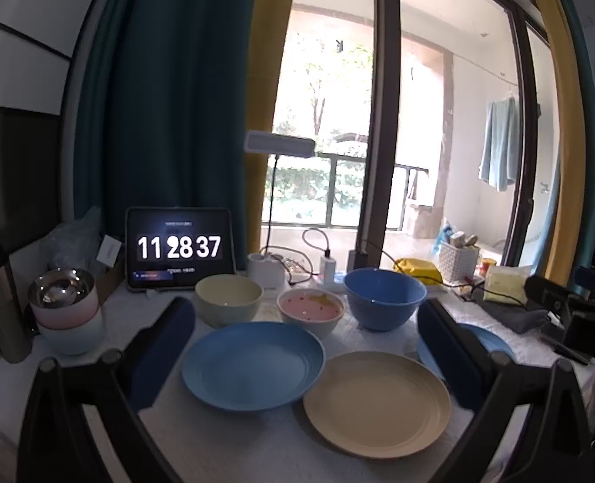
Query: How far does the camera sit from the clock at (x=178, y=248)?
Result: ~53.6 centimeters
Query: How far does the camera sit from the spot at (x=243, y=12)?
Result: ~40.3 centimeters
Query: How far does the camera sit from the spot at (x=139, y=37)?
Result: ~39.0 centimeters
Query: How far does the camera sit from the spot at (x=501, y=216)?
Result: ~197.3 centimeters
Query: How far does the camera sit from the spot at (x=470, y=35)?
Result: ~167.1 centimeters
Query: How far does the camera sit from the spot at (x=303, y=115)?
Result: ~194.6 centimeters
